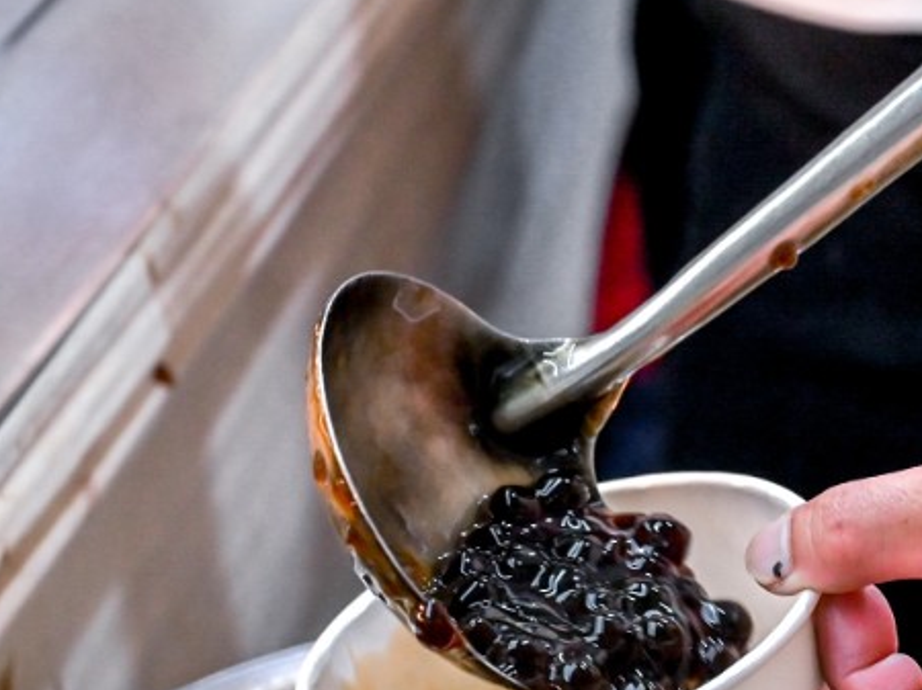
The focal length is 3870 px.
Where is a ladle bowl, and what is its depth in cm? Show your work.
Location: (418, 441)
Opposite edges: (404, 277), (449, 656)
Size in pixels = √((449 - 404)² + (656 - 277)²) = 382 px
True size ≈ 9.5 cm
Distance from the camera = focal length · true size / size in pixels = 3870 · 9.5 / 382 = 96.2 cm
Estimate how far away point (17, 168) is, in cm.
116.3
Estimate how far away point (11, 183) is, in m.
1.156
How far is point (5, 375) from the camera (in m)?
1.074
